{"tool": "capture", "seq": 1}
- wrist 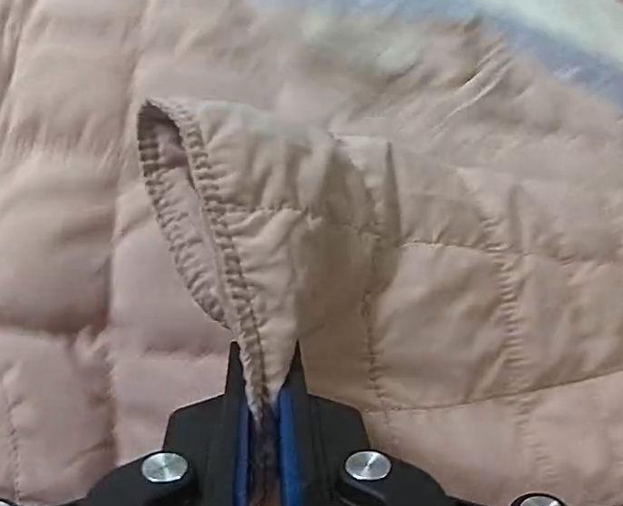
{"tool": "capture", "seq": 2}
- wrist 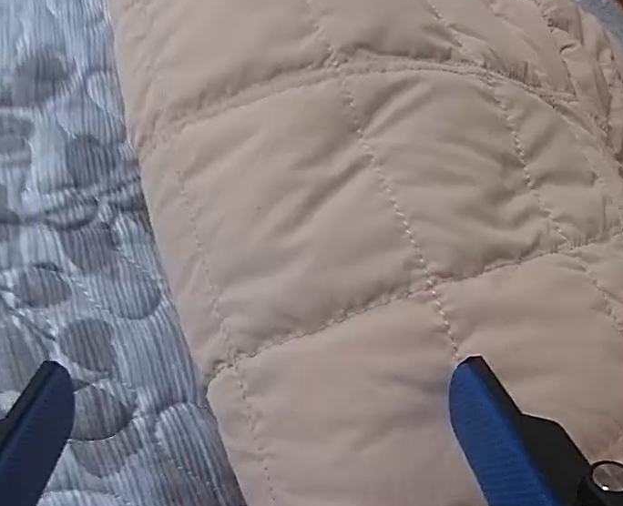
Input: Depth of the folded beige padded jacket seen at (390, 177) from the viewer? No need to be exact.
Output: 14cm
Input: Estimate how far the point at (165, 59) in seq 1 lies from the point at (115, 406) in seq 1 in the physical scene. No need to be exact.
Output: 14cm
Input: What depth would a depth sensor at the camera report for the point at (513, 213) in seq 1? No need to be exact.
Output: 23cm
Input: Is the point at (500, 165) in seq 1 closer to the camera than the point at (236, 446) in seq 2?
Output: No
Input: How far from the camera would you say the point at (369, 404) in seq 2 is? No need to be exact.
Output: 12cm
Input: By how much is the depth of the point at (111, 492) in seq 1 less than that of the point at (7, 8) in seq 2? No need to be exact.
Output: 12cm
